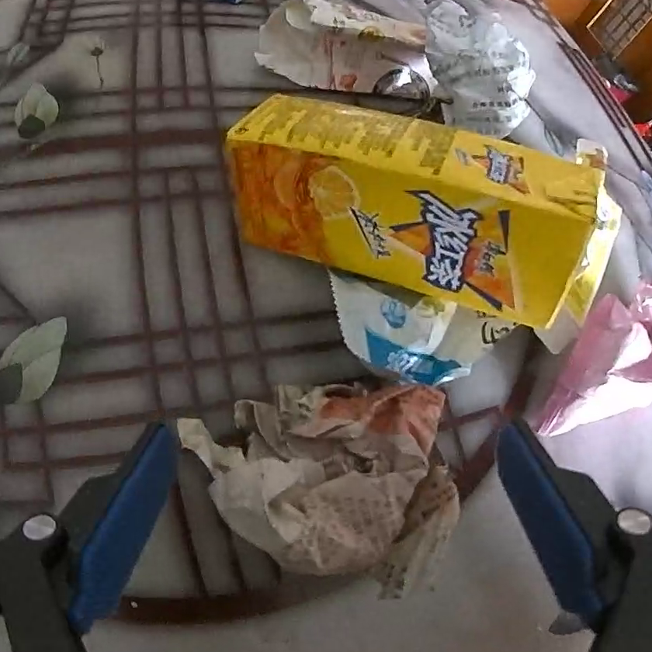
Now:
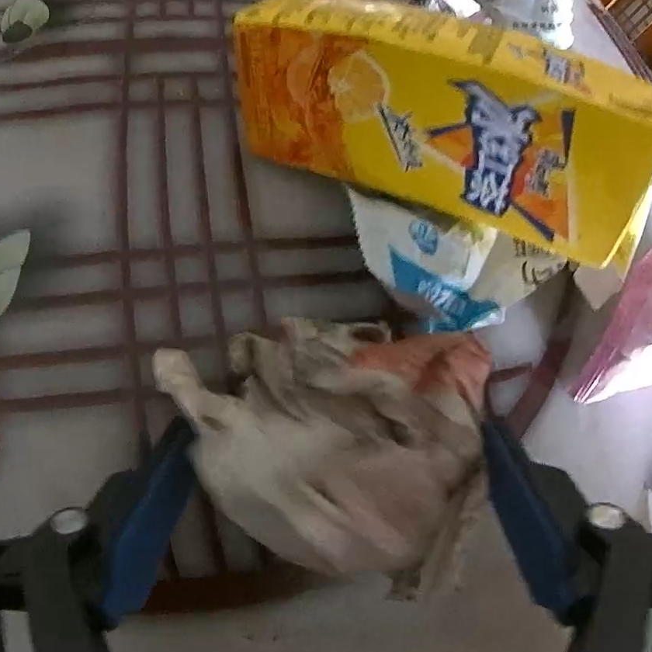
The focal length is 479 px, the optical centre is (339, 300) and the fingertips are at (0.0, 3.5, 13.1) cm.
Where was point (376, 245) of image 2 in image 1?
[353, 326]
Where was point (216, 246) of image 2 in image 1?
[224, 325]
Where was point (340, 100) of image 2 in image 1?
[319, 203]
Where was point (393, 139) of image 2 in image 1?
[364, 233]
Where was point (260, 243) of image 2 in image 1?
[259, 321]
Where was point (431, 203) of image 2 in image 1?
[400, 283]
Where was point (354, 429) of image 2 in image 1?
[332, 465]
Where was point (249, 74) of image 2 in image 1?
[242, 182]
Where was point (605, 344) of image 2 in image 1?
[561, 385]
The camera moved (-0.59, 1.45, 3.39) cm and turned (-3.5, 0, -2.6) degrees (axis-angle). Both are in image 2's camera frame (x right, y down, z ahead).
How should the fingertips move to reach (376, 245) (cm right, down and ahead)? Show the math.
Match in image 1: (353, 326)
Lens distortion: small
Corrected for the turn = (353, 326) rotated by (3.5, 0, 2.6) degrees = (352, 297)
Disparity in y = 297 - 245 = 52 px
Pixels from centre = 297 - 300 = -3 px
Depth = (focal length * move down - pixels from centre * move ahead) / disparity = (479 * 1.45 - (-3) * 3.39) / 52 = (694.55 - (-10.17)) / 52 = 704.72 / 52 = 13.6 cm
Right of the camera = (x - centre x) * depth / focal length = (376 - 339) * 13.6 / 479 = 1.1 cm
Down from the camera = (y - centre y) * depth / focal length = (245 - 300) * 13.6 / 479 = -1.6 cm
Offset = (right, down, depth) - fingertips = (1.1, -1.6, 13.6) - (0.0, 3.5, 13.1) = (1.1, -5.1, 0.5) cm
Between the fingers? no
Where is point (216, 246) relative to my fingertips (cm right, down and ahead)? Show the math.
Match in image 1: (224, 325)
Lens distortion: small
Corrected for the turn = (224, 325) rotated by (3.5, 0, 2.6) degrees = (224, 290)
Disparity in y = 290 - 246 = 44 px
Pixels from centre = 290 - 300 = -10 px
Depth = (focal length * move down - pixels from centre * move ahead) / disparity = (479 * 1.45 - (-10) * 3.39) / 44 = (694.55 - (-33.9)) / 44 = 728.45 / 44 = 16.6 cm
Right of the camera = (x - centre x) * depth / focal length = (216 - 339) * 16.6 / 479 = -4.3 cm
Down from the camera = (y - centre y) * depth / focal length = (246 - 300) * 16.6 / 479 = -1.9 cm
Offset = (right, down, depth) - fingertips = (-4.3, -1.9, 16.6) - (0.0, 3.5, 13.1) = (-4.3, -5.4, 3.5) cm
Between the fingers? no
